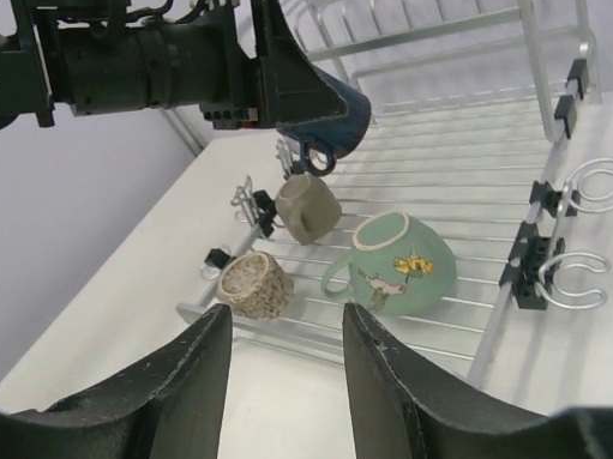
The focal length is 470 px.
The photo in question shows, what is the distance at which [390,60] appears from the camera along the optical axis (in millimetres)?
645

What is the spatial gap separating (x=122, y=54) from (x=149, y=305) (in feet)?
1.405

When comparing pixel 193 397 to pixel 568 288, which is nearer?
pixel 193 397

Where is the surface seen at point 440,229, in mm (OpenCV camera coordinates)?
(145, 0, 510)

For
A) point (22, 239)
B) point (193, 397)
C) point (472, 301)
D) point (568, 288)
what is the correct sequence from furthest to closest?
1. point (22, 239)
2. point (472, 301)
3. point (568, 288)
4. point (193, 397)

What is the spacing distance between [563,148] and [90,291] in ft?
2.323

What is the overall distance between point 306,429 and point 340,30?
0.501m

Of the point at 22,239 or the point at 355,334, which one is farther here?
the point at 22,239

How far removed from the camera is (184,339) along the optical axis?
0.108 m

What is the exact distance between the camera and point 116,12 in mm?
300

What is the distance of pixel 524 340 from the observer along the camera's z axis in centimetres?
37.7

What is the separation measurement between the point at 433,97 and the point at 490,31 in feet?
0.397

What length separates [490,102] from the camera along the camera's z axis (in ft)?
2.038

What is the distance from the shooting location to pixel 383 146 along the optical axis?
0.676 metres

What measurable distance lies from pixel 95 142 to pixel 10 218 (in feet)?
0.664

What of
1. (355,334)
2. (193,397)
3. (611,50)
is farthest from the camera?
(611,50)

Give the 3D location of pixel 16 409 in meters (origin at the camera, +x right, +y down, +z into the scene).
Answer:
(-0.404, 0.250, 0.630)

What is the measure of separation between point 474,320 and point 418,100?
0.375 meters

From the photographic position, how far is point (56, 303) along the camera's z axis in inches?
32.25

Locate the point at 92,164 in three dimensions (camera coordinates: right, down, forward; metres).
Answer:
(-0.393, -0.119, 0.861)

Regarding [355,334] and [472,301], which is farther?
[472,301]

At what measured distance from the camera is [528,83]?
582 millimetres

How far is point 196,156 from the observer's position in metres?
1.036
